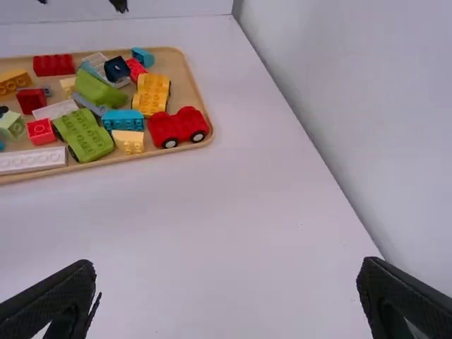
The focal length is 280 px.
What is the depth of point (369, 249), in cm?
42.6
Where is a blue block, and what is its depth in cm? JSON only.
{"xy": [145, 58], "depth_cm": 53.7}
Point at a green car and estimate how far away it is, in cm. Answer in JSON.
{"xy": [90, 141], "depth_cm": 41.8}
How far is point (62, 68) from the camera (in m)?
0.498
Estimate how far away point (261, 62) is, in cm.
63.6
